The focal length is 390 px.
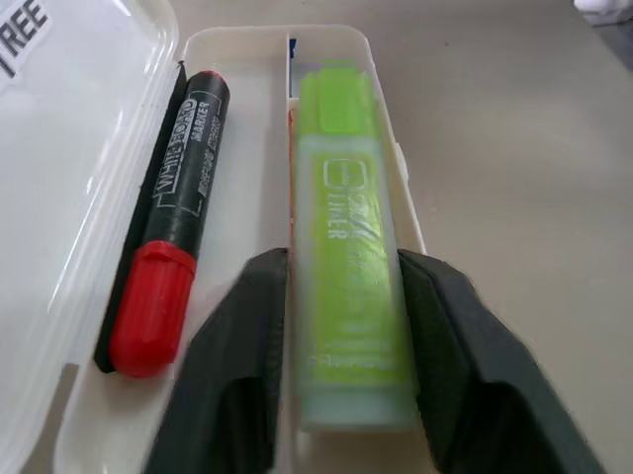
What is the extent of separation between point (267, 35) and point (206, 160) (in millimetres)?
88

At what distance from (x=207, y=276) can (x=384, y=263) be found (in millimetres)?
58

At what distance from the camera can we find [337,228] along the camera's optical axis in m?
0.098

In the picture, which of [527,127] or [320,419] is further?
[527,127]

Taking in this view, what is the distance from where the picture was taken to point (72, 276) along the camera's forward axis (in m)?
0.105

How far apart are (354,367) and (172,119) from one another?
4.77 inches

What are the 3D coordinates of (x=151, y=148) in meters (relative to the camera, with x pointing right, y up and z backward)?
(-0.059, 0.032, -0.139)

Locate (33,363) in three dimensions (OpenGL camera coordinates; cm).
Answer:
(-6.6, -2.9, -8.9)

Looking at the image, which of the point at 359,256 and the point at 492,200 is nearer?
the point at 359,256

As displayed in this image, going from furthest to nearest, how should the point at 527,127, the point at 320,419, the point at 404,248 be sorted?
the point at 527,127, the point at 404,248, the point at 320,419

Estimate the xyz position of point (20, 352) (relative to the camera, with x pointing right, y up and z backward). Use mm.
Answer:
(-67, -26, -87)

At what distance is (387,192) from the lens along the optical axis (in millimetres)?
112

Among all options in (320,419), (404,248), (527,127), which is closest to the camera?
(320,419)

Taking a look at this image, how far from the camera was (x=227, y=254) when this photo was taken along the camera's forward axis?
126mm

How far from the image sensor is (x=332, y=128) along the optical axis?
0.404ft

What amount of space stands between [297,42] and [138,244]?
131 millimetres

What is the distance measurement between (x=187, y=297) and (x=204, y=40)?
0.139 metres

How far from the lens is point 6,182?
0.307 ft

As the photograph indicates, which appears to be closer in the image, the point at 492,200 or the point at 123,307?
the point at 123,307

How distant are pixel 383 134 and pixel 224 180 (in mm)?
62

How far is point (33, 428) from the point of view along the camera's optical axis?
8.5cm

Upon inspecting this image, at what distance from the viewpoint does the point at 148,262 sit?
0.110 m

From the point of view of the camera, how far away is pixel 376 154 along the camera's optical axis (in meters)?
0.117
